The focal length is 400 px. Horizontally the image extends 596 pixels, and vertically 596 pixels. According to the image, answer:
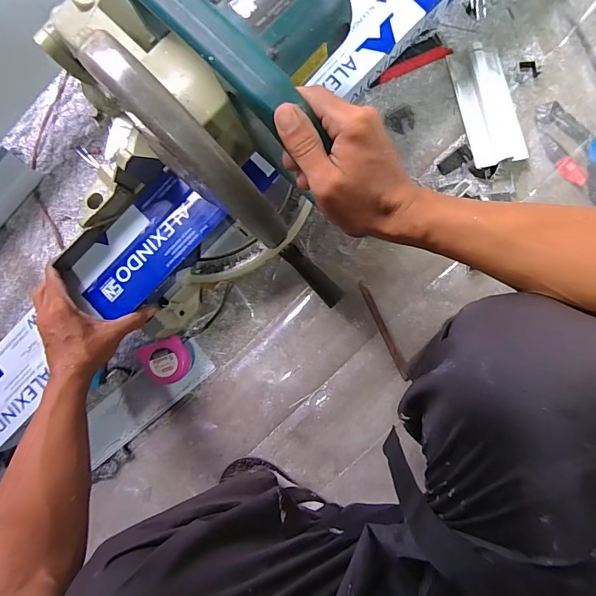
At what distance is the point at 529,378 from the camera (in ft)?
0.727

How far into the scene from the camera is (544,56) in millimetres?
594

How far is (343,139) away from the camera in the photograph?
0.287m

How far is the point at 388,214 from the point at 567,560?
26.1 cm

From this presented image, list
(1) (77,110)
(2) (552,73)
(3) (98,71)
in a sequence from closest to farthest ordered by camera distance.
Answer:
1. (3) (98,71)
2. (2) (552,73)
3. (1) (77,110)

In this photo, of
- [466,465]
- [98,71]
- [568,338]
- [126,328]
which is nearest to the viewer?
[568,338]

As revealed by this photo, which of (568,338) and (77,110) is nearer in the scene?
(568,338)

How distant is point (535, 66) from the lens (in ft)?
1.934

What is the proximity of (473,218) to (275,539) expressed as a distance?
12.39 inches

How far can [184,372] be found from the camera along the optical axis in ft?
1.959

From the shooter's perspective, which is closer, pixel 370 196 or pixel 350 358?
pixel 370 196

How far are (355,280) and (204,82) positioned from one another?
0.343 m

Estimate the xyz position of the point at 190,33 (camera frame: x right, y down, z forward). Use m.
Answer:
(-0.080, -0.198, 0.298)

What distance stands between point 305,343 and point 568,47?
58.9cm

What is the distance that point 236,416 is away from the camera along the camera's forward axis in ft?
2.014

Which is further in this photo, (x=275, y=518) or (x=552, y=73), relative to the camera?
(x=552, y=73)

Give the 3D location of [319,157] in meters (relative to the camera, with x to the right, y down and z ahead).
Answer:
(0.015, -0.101, 0.287)

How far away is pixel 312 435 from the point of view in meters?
0.611

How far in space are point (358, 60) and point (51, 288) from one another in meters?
0.476

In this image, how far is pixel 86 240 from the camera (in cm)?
51.2

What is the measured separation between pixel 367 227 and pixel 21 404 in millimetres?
505

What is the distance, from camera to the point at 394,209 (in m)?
0.306

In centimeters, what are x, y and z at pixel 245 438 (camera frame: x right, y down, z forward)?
(-8.0, 21.6, 61.1)
